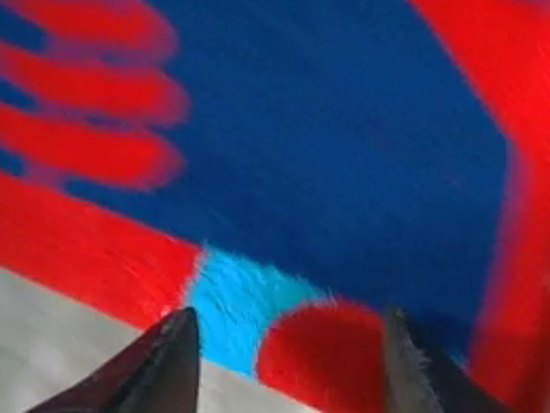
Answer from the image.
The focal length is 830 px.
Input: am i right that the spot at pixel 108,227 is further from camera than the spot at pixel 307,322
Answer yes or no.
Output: Yes
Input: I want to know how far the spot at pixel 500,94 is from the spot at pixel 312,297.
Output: 5.9 cm
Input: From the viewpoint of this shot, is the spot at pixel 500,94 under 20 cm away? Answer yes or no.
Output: Yes
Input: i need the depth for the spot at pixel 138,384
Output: 10.6 cm
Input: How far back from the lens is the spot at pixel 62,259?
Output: 21.9 cm
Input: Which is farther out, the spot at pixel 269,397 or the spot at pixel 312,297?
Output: The spot at pixel 269,397
